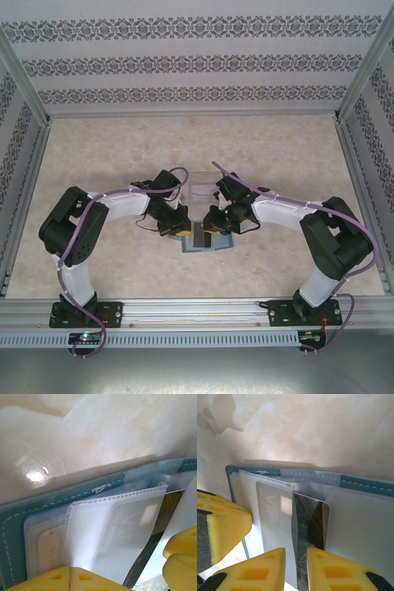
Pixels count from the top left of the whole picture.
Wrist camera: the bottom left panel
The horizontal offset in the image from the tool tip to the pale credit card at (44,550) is 1.0 cm left.
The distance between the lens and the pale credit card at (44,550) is 7.7 cm.
